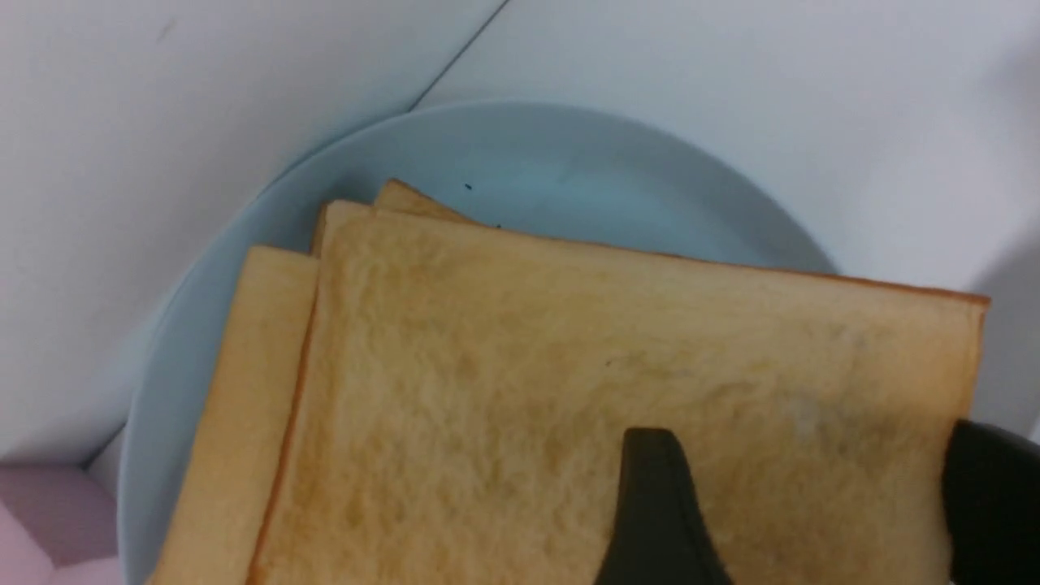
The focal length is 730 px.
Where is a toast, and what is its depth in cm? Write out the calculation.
Location: (507, 344)
Endpoints: (300, 394), (940, 488)
Span in pixels = √((940 − 300)² + (488 − 394)²) = 647 px
Actual span ≈ 11.6 cm
Distance = focal length × actual span / span in pixels = 730 × 11.6 / 647 = 13.1 cm
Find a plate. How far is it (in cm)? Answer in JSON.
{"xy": [561, 171], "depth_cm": 19.7}
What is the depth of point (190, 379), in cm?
19.3
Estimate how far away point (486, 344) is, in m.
0.143
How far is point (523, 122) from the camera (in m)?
0.193
